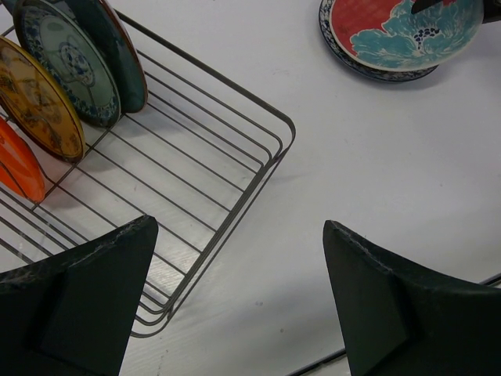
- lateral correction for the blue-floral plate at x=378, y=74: Right
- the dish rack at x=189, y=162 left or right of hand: Left
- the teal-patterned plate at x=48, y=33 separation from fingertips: 34 centimetres
